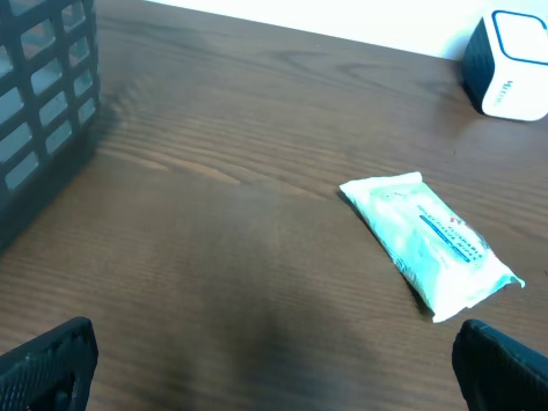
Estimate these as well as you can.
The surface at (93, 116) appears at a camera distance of 11.3 in.
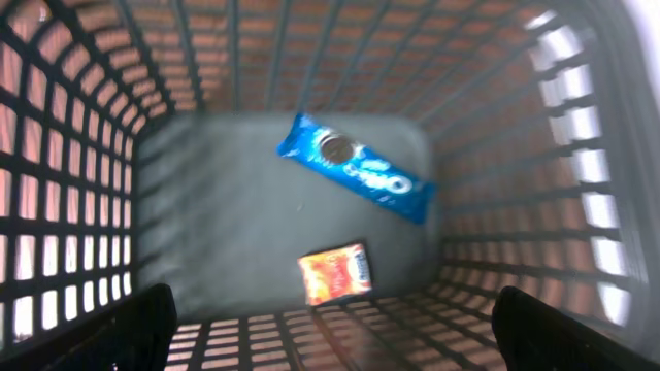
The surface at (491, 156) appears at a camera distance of 14.1 in.
